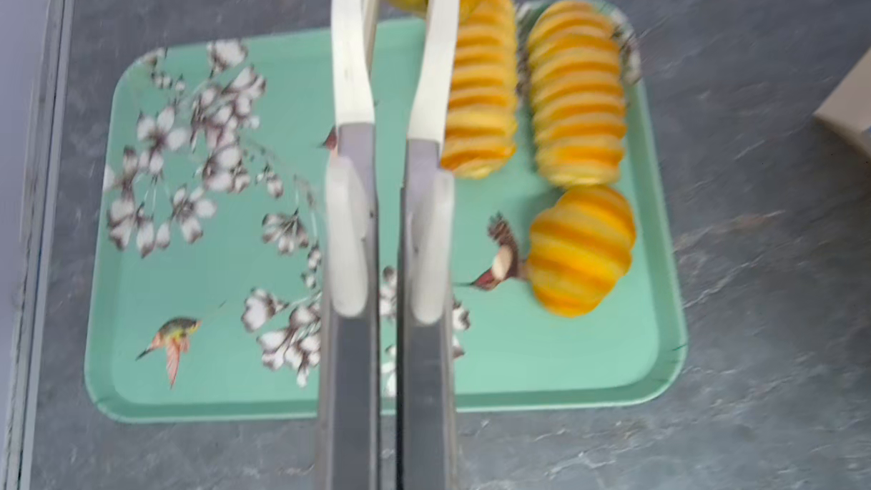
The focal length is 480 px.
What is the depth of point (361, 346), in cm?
7.1
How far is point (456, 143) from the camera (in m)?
0.36
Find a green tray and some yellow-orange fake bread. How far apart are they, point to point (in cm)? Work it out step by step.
Green tray: pixel (173, 303), depth ≈ 39.8 cm
Yellow-orange fake bread: pixel (583, 235), depth ≈ 31.7 cm
Offset in the image plane ≈ 30.6 cm
Depth offset = 39.8 - 31.7 = 8.1 cm
Total distance = √(offset in the image plane² + depth offset²) = √(30.6² + 8.1²) = 31.7 cm
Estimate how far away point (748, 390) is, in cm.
33.6
